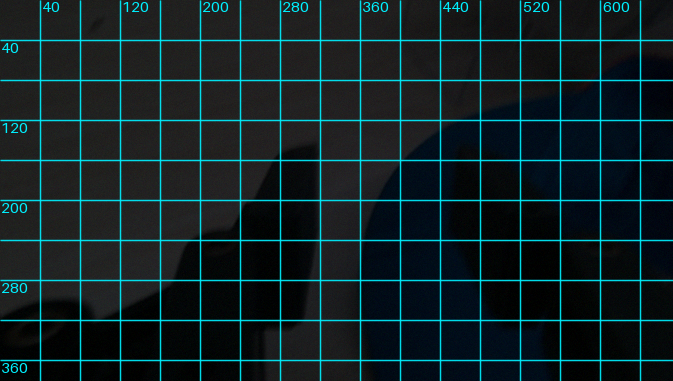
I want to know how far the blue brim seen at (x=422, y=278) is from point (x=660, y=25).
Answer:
Approximately 9.5 inches
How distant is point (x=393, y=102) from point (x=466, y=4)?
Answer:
Approximately 3.7 inches
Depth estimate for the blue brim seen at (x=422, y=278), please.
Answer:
Approximately 5.9 inches
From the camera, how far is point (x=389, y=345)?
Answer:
Approximately 5.6 inches
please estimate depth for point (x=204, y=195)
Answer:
Approximately 7.3 inches
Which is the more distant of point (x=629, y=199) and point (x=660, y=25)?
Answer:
Point (x=660, y=25)
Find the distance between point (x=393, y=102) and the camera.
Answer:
Approximately 9.0 inches
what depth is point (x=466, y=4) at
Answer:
Approximately 10.2 inches
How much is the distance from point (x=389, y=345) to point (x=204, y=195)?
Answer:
Approximately 3.9 inches
